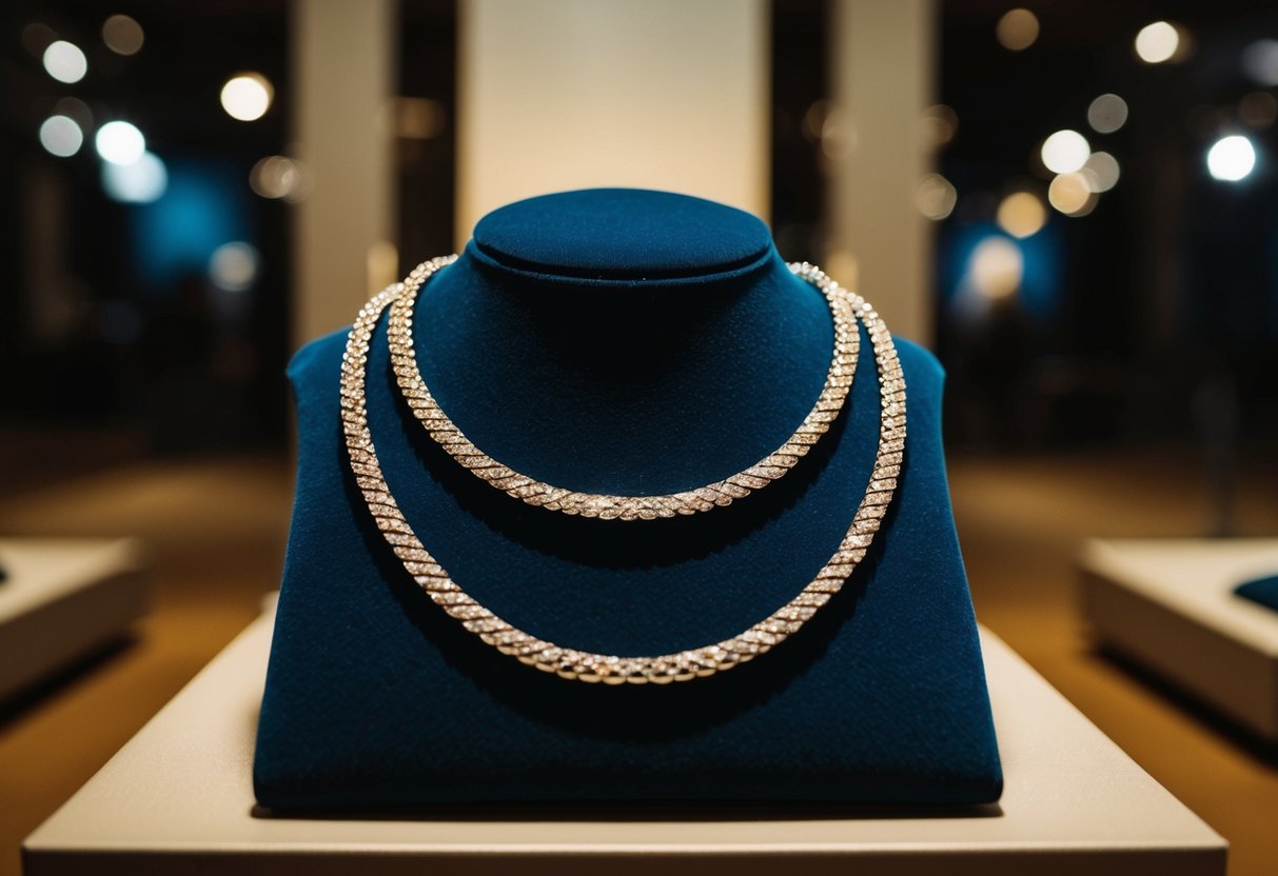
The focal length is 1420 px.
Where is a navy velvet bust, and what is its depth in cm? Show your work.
Position in the image: (623, 415)
Endpoints: (295, 522), (960, 563)
Apparent span = √((960 − 295)² + (563 − 522)²) = 666 px
Real span ≈ 19.0 cm
Depth = focal length × real span ÷ apparent span = 1420 × 19.0 ÷ 666 = 40.5 cm
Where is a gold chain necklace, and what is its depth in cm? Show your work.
Position in the image: (594, 660)
Endpoints: (368, 508), (875, 530)
Apparent span = √((875 − 368)² + (530 − 508)²) = 507 px
Real span ≈ 14.3 cm
Depth = focal length × real span ÷ apparent span = 1420 × 14.3 ÷ 507 = 40.1 cm
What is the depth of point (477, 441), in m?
0.421
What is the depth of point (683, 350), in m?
0.427
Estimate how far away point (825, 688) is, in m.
0.392
